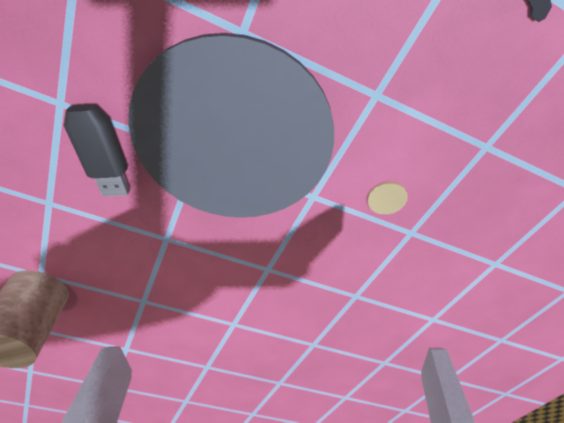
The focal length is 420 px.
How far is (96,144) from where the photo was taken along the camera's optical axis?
0.17 metres

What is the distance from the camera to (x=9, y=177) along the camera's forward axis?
199mm

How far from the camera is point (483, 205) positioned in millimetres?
204

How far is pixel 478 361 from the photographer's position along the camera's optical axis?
0.975ft

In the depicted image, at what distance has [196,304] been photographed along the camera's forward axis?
25.8 centimetres

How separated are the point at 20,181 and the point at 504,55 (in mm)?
217

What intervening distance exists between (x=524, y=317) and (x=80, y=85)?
282mm

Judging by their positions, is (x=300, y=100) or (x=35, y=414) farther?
(x=35, y=414)

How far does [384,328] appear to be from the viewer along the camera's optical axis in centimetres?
27.2

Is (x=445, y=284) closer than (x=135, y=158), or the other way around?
(x=135, y=158)

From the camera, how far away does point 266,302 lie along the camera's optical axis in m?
0.26

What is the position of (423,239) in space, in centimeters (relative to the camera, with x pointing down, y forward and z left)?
(1.5, 21.9, -7.6)

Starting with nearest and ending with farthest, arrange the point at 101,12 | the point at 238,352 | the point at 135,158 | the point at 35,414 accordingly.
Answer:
the point at 101,12, the point at 135,158, the point at 238,352, the point at 35,414

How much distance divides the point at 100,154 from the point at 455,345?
253 millimetres

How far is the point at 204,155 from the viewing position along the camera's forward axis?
184 millimetres

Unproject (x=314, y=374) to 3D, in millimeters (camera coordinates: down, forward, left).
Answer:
(122, 311, -24)

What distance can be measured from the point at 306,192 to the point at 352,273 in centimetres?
6.8
